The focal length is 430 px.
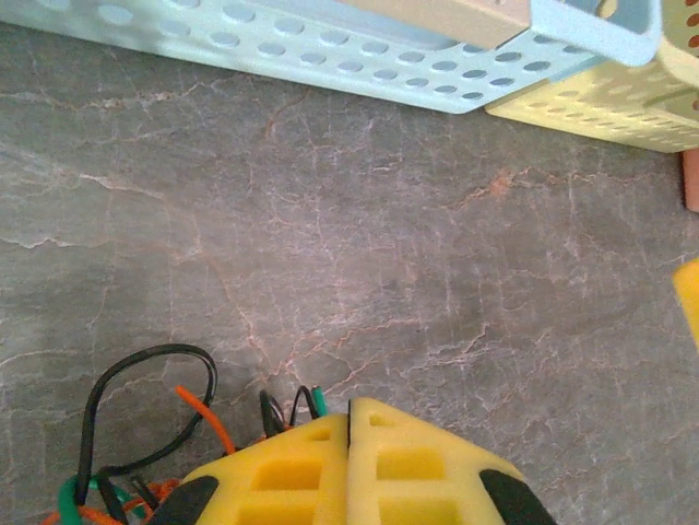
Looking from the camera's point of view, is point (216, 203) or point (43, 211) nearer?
point (43, 211)

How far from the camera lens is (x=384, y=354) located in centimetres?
18.0

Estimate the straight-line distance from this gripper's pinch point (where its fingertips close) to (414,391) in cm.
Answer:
10.0

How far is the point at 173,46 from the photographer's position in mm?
133

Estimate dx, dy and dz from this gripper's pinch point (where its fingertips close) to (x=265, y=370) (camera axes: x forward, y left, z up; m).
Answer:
(0.061, 0.029, -0.004)

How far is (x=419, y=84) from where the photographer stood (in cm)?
16.5

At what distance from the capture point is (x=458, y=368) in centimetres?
19.9

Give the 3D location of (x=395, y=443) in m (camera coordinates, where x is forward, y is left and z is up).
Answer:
(0.072, -0.009, -0.030)

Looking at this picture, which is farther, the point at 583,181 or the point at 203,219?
the point at 583,181

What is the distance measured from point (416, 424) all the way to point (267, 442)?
2.7 cm

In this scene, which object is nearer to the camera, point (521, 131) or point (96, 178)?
point (96, 178)

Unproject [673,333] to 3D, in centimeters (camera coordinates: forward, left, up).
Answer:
(30.1, -23.3, -4.9)

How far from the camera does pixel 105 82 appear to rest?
13.5cm

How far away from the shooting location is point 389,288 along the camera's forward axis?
18.3cm

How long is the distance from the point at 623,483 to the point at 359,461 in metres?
0.27

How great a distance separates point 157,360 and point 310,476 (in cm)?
8.6

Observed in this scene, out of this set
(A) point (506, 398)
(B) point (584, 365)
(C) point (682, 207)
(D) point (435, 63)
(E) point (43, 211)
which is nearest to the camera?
(E) point (43, 211)

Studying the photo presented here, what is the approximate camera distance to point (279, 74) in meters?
0.15

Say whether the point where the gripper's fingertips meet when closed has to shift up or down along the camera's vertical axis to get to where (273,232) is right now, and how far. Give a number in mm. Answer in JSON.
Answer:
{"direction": "up", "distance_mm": 46}

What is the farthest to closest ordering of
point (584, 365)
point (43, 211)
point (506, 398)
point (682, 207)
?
point (682, 207), point (584, 365), point (506, 398), point (43, 211)

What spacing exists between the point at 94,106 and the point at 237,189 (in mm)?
50

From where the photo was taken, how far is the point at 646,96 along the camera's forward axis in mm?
189

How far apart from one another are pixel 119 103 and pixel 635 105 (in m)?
0.22

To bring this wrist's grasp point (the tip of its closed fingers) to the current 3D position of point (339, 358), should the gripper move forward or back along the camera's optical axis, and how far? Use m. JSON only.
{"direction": "forward", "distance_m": 0.076}

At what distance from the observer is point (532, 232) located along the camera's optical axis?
0.760 ft

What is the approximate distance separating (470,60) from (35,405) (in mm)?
171

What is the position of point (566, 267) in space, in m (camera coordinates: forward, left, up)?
(0.244, -0.127, -0.002)
